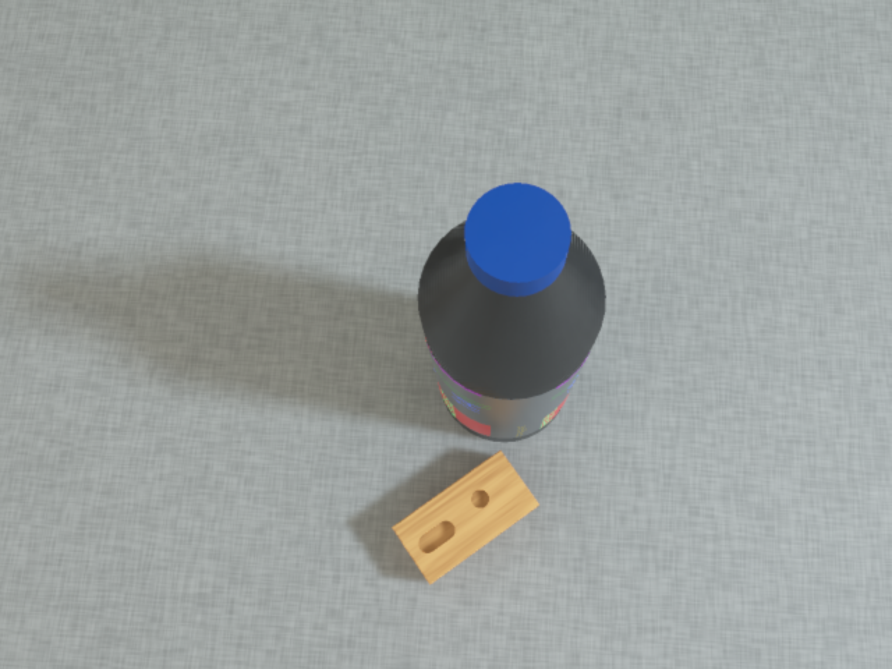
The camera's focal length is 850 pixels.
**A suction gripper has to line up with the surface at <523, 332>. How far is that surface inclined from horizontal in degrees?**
63

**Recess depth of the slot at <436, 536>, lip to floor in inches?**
0.2

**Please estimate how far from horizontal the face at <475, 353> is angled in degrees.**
63

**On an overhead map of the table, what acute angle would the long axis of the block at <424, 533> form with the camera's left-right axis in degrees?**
35

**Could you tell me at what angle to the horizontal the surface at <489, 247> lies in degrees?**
0

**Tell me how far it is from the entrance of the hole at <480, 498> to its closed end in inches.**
0.2

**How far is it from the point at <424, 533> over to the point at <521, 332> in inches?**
6.3

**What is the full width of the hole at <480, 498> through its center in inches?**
0.3

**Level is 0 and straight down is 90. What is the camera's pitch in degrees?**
75

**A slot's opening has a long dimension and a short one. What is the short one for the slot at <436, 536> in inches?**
0.3

